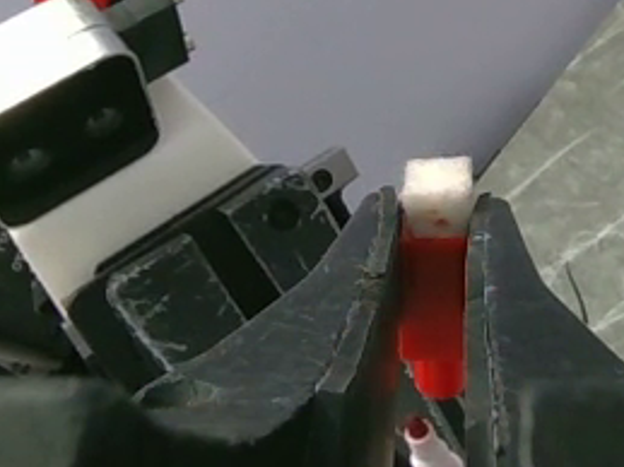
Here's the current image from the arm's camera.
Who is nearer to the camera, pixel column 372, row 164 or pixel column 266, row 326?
Pixel column 266, row 326.

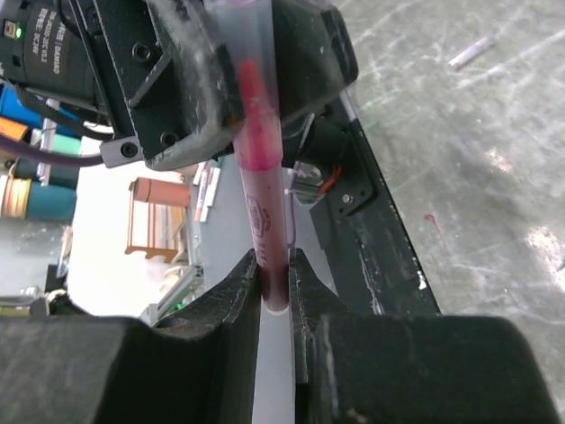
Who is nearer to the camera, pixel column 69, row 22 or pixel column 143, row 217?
Pixel column 69, row 22.

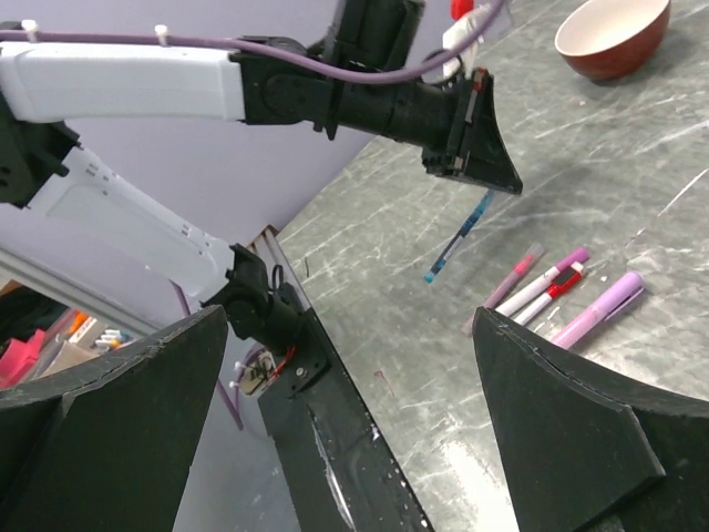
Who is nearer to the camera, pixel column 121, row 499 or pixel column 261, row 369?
Pixel column 121, row 499.

